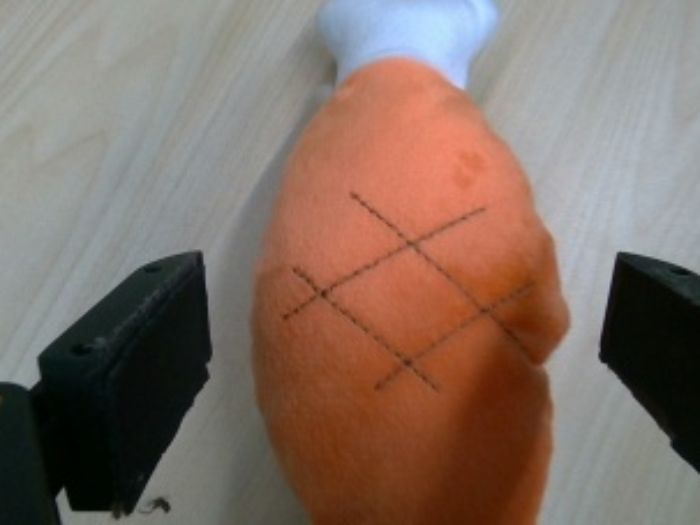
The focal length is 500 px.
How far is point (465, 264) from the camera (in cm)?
10.9
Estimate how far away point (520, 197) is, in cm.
11.7
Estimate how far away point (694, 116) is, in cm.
17.5
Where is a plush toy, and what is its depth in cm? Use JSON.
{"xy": [407, 322], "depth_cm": 10.6}
